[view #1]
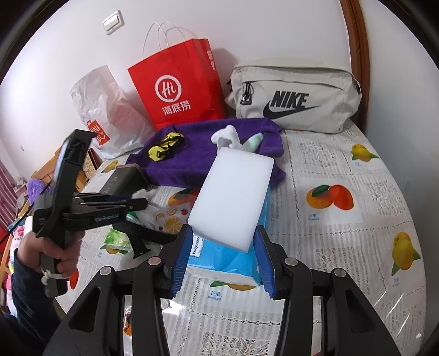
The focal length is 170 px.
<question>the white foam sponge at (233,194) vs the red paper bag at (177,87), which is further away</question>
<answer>the red paper bag</answer>
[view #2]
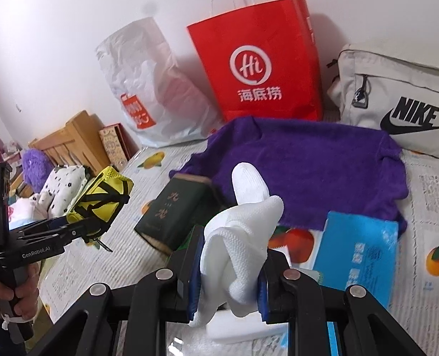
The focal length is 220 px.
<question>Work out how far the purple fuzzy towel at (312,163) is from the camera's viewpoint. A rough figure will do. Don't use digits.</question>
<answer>three hundred fifty-five millimetres</answer>
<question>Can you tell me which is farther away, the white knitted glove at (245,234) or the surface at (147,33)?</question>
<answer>the surface at (147,33)</answer>
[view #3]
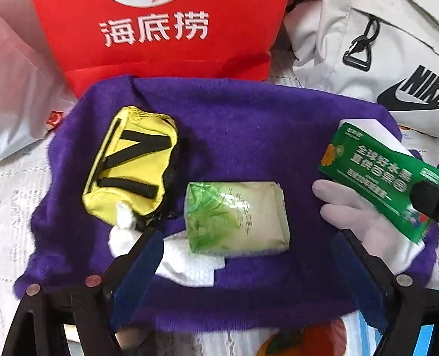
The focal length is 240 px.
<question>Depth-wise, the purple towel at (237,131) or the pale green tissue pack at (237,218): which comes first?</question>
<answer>the pale green tissue pack</answer>
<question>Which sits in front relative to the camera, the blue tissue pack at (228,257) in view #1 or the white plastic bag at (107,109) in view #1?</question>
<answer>the blue tissue pack</answer>
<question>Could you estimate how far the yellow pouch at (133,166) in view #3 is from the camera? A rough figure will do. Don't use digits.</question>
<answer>one hundred eighty-three millimetres</answer>
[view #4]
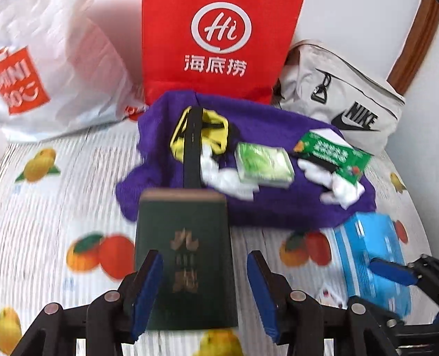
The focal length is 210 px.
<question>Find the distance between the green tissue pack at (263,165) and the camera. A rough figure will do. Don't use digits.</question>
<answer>two hundred seventy-two millimetres</answer>
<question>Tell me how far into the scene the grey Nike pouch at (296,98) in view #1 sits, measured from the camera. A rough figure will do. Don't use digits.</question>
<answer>three hundred twenty-eight millimetres</answer>
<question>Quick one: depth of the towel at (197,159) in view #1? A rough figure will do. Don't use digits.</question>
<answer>three hundred seventy-nine millimetres</answer>
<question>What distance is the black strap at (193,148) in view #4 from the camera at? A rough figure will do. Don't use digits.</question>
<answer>two hundred fifty-five millimetres</answer>
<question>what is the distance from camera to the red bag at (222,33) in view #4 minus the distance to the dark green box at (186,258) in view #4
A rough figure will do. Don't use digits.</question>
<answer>one hundred ten millimetres</answer>
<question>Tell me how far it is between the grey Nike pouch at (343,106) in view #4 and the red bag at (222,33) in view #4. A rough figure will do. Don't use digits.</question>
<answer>two hundred sixty-five millimetres</answer>
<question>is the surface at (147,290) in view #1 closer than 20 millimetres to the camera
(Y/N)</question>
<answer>N</answer>
